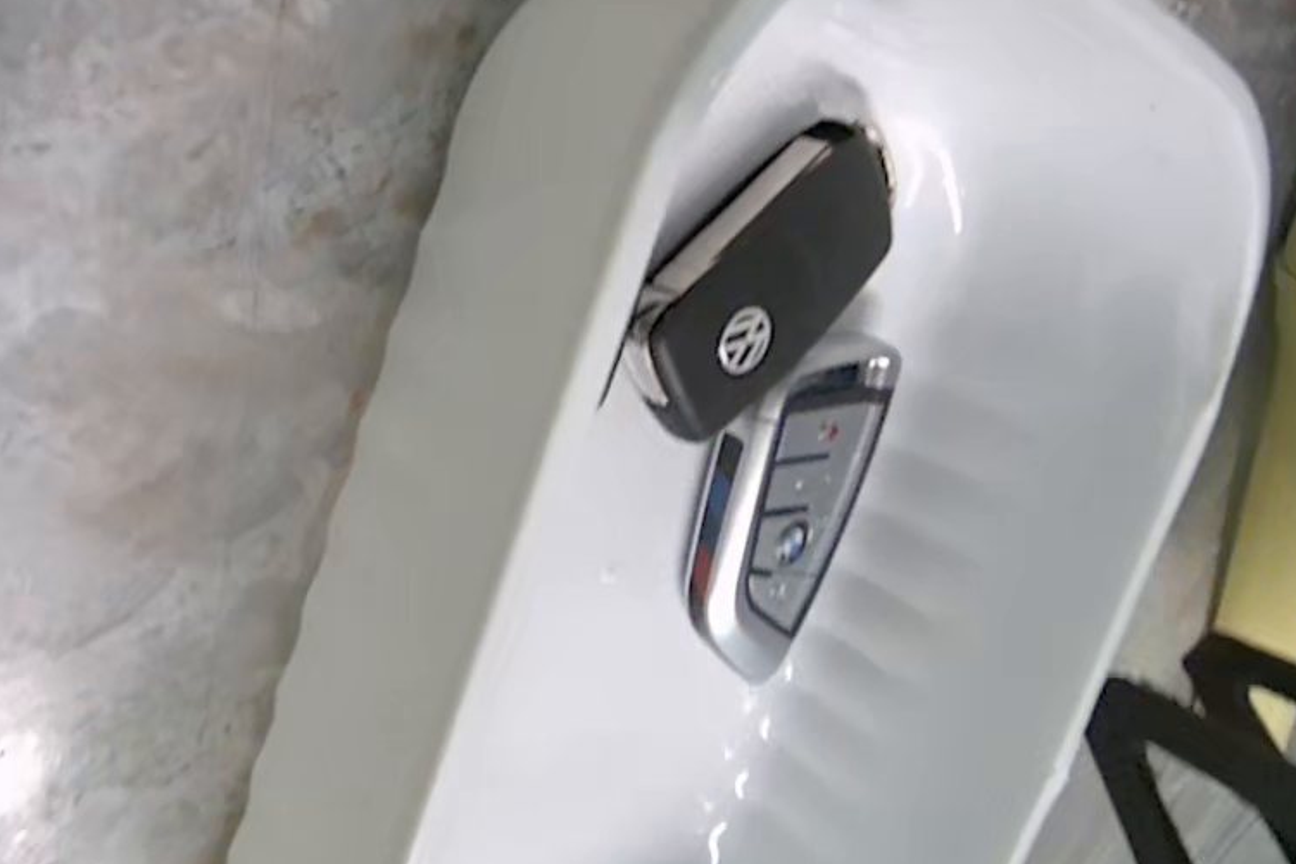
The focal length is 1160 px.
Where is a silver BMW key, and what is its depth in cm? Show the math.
Pixel: (789, 457)
Opposite edges: (717, 649), (835, 334)
Size in the image = sqrt((835 - 717)**2 + (649 - 334)**2) = 336 px
Actual size ~ 6.9 cm
Distance from the camera = focal length * actual size / size in the image = 1160 * 6.9 / 336 = 23.8 cm
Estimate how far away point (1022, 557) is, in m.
0.251
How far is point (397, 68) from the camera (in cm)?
18.2
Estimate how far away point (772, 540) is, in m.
0.246
